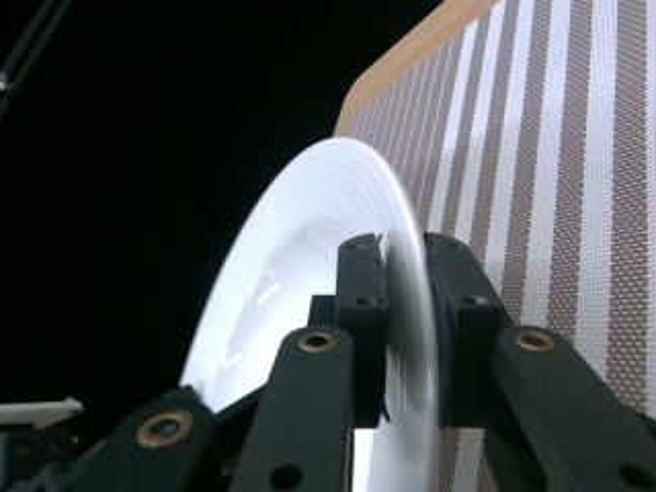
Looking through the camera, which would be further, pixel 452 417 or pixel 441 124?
pixel 441 124

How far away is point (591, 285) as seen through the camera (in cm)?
14.4

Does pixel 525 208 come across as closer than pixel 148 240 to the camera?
Yes

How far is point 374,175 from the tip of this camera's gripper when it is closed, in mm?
36

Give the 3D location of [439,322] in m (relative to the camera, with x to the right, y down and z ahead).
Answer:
(0.021, 0.014, 0.082)

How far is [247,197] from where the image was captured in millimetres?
1138

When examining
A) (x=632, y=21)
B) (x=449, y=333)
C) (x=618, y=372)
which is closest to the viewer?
(x=449, y=333)

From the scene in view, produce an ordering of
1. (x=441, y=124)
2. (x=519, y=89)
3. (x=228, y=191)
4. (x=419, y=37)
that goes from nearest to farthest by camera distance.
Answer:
(x=519, y=89) < (x=441, y=124) < (x=419, y=37) < (x=228, y=191)

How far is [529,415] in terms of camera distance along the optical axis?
5.7 centimetres

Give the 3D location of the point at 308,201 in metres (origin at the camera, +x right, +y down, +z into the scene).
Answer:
(-0.008, -0.019, 0.195)

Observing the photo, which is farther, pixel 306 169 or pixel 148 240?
pixel 148 240

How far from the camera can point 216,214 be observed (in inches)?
43.71

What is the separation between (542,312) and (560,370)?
0.105 meters

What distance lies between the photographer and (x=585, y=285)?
0.478ft

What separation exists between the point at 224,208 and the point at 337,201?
3.218 ft

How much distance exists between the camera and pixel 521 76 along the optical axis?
21.6 centimetres

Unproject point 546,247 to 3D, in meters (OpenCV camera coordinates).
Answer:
(0.085, 0.000, 0.166)

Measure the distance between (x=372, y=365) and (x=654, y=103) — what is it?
0.144 meters

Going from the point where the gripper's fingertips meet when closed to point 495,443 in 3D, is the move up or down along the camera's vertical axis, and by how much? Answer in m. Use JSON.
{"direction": "down", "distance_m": 0.025}

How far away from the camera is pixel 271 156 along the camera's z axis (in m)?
1.163

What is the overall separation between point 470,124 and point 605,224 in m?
0.112

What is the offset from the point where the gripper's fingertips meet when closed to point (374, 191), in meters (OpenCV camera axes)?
(-0.004, -0.025, 0.021)

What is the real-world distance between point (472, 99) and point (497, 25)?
1.93 inches

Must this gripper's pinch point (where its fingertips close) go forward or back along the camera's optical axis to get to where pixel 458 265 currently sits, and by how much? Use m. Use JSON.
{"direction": "back", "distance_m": 0.021}

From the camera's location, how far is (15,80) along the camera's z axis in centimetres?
87.3

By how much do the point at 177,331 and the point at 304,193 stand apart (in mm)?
975

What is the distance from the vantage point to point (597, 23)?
0.600ft
